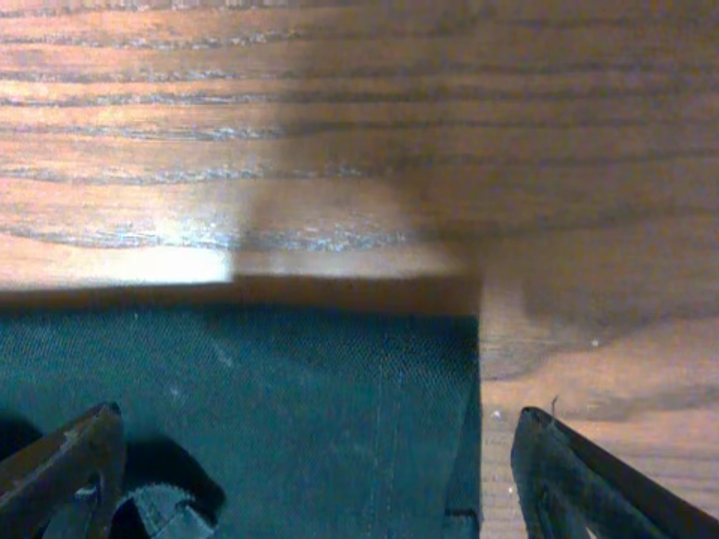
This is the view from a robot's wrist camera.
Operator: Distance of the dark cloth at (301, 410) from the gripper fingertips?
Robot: 0.035 m
